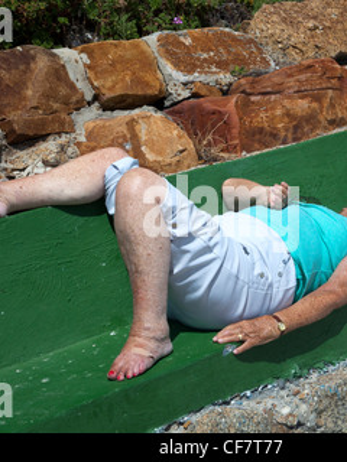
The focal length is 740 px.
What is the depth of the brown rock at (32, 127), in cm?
339.3
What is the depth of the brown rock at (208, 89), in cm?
399.8
